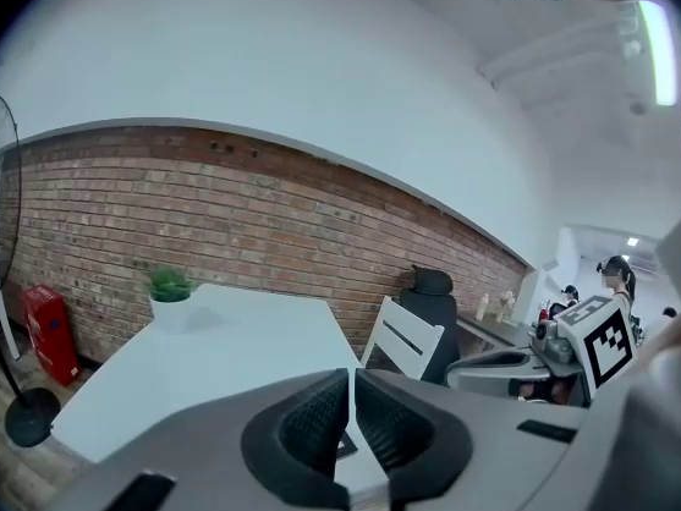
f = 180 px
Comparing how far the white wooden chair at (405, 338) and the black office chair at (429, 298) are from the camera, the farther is the black office chair.
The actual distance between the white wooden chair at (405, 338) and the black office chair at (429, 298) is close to 14 inches.
